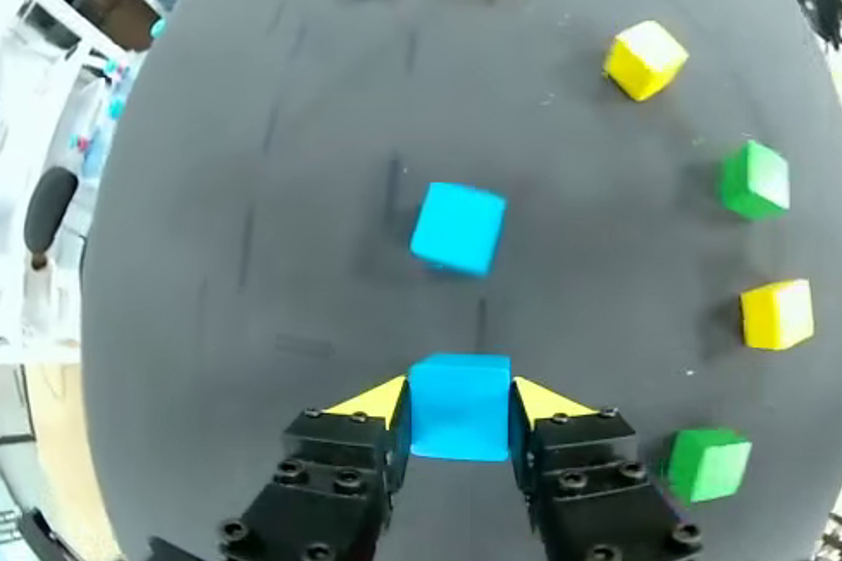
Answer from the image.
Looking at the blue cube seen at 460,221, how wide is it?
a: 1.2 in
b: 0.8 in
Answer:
a
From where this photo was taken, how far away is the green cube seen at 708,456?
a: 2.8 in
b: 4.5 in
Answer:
b
